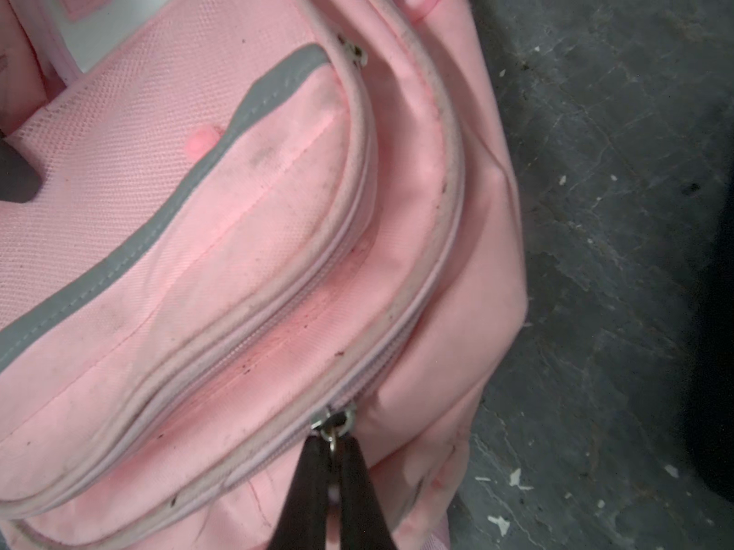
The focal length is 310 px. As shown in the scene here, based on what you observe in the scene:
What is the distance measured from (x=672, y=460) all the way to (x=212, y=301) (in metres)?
0.236

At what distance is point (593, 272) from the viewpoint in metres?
0.187

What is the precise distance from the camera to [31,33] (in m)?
0.126

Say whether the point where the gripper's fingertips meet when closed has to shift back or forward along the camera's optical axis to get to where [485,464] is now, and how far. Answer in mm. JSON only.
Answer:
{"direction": "forward", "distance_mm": 86}

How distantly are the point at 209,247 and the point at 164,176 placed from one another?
3.7cm

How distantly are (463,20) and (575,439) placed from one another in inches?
7.79

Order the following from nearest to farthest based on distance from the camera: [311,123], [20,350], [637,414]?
[311,123], [20,350], [637,414]

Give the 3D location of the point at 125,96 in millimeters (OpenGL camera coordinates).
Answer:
(-100, 70, -118)

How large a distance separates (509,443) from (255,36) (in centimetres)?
21.4

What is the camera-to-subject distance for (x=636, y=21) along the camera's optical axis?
0.200m

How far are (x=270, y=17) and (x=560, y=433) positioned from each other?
0.738 feet

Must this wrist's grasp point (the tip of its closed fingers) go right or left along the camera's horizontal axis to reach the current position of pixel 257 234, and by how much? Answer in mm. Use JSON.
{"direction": "left", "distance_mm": 22}

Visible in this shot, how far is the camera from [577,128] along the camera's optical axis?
0.195 metres

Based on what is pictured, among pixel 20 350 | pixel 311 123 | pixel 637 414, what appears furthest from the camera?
pixel 637 414

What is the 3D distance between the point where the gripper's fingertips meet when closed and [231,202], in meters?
0.079

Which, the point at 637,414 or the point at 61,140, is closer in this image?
the point at 61,140

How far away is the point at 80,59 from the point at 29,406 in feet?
0.472

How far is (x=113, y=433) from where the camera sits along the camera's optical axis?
0.302ft

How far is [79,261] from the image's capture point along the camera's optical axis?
0.368 ft

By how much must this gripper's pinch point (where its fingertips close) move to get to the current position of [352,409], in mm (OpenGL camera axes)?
(6, 11, -3)

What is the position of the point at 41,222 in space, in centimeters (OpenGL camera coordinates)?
(-14.0, 2.2, -11.8)

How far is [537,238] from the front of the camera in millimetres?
190

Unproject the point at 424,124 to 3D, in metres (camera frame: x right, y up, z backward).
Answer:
(0.016, 0.041, -0.093)

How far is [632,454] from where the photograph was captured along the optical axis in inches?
7.03

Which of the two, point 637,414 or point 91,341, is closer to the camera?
point 91,341

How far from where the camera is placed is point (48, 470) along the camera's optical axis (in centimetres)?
10.1

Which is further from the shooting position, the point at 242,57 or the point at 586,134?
the point at 586,134
